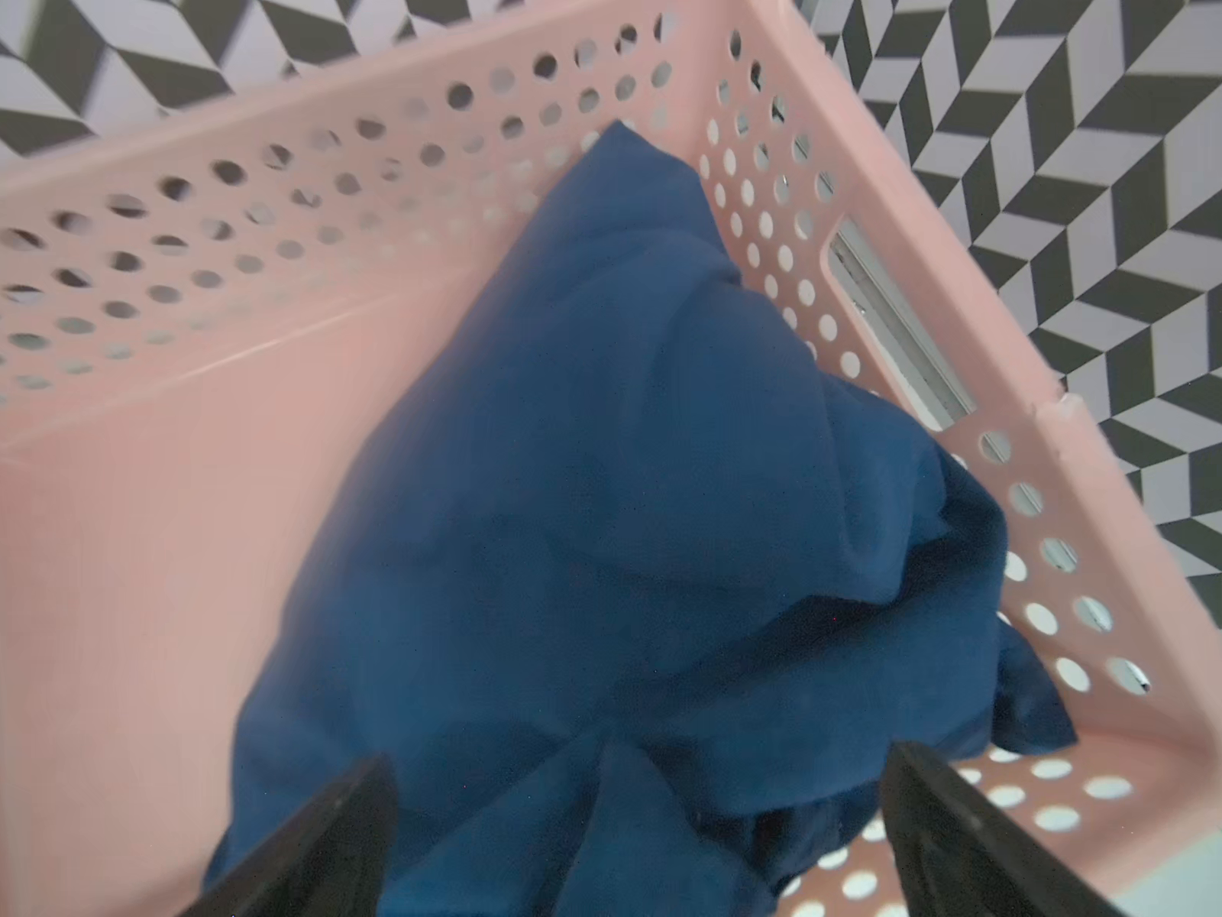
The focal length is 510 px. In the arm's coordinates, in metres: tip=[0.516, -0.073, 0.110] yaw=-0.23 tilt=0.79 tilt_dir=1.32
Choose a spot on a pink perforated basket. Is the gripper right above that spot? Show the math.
Pink perforated basket: pixel (152, 396)
Where the gripper would land: (589, 712)
Error right in the picture ≈ -0.180 m
Error up in the picture ≈ 0.110 m
Picture right, in the arm's axes = (cos(yaw), sin(yaw)) = (cos(-0.23), sin(-0.23)) = (0.974, -0.228)
Picture up, in the arm's axes = (-sin(yaw), cos(yaw)) = (0.228, 0.974)
Move = error right × picture right + error up × picture up = -0.180 × (0.974, -0.228) + 0.110 × (0.228, 0.974) = (-0.150, 0.148) m
Target = tip + move = (0.516, -0.073) + (-0.150, 0.148) = (0.366, 0.075) m
Length of the move = √((-0.150)² + 0.148²) = 0.211 m
Lined up (within 0.02 m)? 0.211 ≥ 0.02, so no
